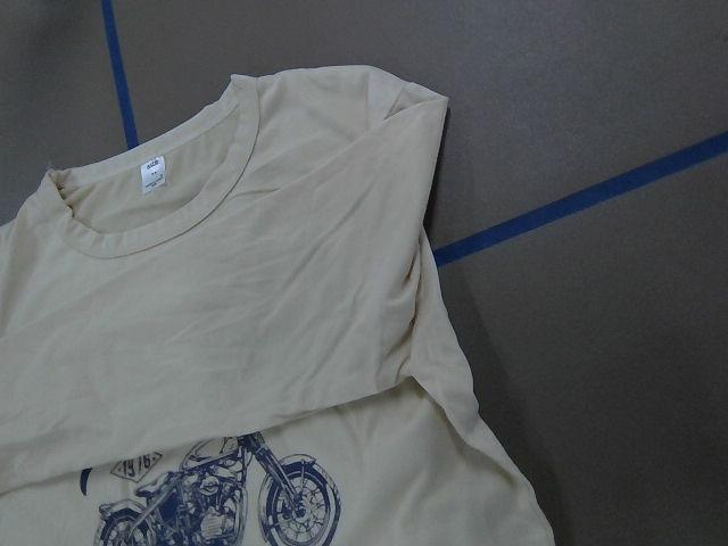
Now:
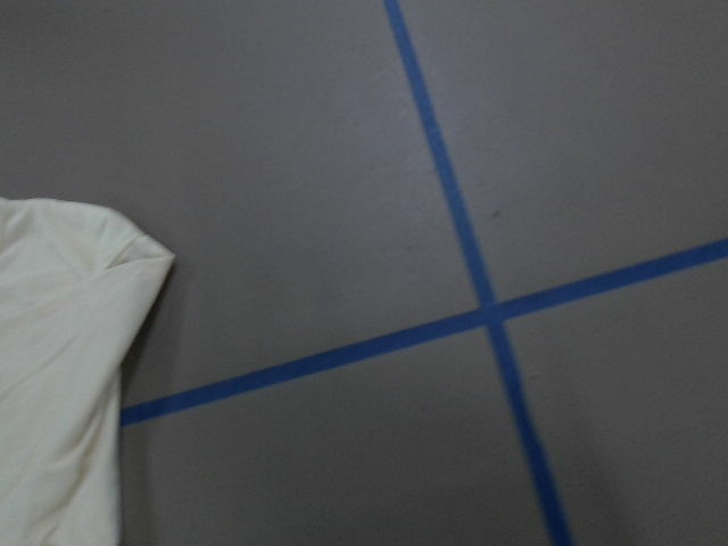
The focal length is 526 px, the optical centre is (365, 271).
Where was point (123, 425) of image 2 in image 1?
[438, 265]
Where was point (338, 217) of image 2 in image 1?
[627, 22]
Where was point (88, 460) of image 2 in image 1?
[420, 296]
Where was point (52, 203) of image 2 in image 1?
[302, 71]
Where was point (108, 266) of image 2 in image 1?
[386, 116]
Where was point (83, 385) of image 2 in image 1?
[395, 229]
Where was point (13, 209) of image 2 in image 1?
[263, 85]
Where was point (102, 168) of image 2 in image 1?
[343, 29]
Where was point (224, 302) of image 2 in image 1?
[515, 132]
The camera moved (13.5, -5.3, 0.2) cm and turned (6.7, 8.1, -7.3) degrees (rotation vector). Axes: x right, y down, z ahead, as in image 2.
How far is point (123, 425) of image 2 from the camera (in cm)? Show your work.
Match in image 1: (438, 265)
Lens distortion: small
With the camera's turn undone = (438, 265) rotated by (-6.7, -8.1, 7.3) degrees = (360, 331)
Parallax in x = 360 - 123 = 237 px
Pixels from centre = 360 - 365 = -5 px
Depth = (focal length · move right - pixels from centre · move ahead) / parallax = (526 · 13.5 - (-5) · 0.2) / 237 = (7101 - (-1)) / 237 = 7102 / 237 = 30.0 cm
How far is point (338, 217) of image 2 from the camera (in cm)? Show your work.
Match in image 1: (627, 22)
Lens distortion: small
With the camera's turn undone = (627, 22) rotated by (-6.7, -8.1, 7.3) degrees = (554, 132)
Parallax in x = 554 - 338 = 216 px
Pixels from centre = 554 - 365 = 189 px
Depth = (focal length · move right - pixels from centre · move ahead) / parallax = (526 · 13.5 - 189 · 0.2) / 216 = (7101 - 37.8) / 216 = 7063.2 / 216 = 32.7 cm
